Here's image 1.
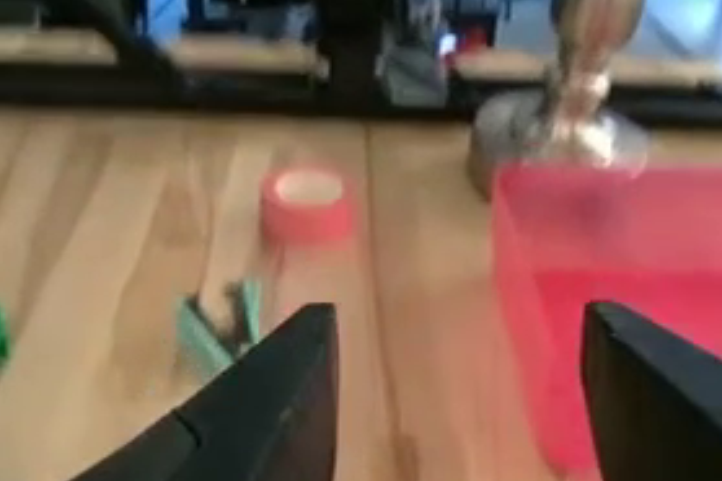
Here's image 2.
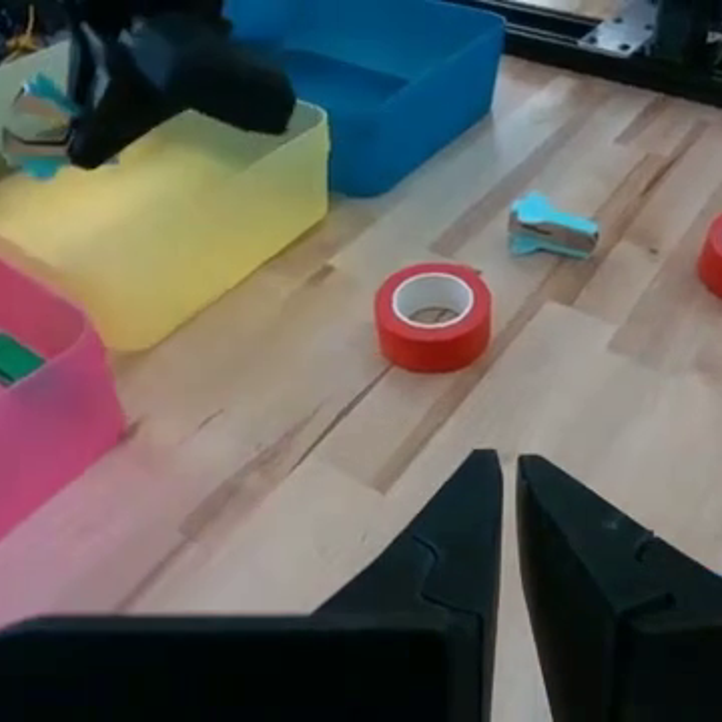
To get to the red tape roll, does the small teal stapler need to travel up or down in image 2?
down
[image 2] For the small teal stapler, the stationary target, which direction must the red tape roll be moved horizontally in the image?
right
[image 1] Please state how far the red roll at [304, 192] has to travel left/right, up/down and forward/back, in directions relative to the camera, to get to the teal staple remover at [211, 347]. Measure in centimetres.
left 3 centimeters, down 8 centimeters and back 12 centimeters
